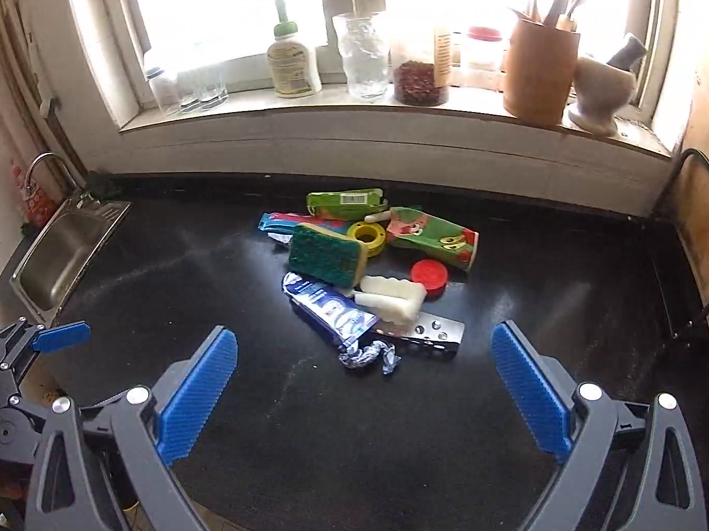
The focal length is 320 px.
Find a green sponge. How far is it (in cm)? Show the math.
Position in the image: (327, 254)
Edges: (289, 242), (364, 270)
Span in the image = √((364 − 289)² + (270 − 242)²) = 80 px
Actual span ≈ 10.5 cm
Distance from the camera = focal length × actual span ÷ span in the image = 320 × 10.5 ÷ 80 = 42.0 cm
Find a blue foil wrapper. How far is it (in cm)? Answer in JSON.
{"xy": [330, 307], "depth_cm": 36.7}
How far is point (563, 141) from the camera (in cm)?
36.4
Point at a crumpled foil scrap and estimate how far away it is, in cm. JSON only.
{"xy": [368, 356], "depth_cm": 32.6}
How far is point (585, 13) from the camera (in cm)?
29.1
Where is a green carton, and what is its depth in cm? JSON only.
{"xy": [345, 201], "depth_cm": 46.4}
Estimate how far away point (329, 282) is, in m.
0.412
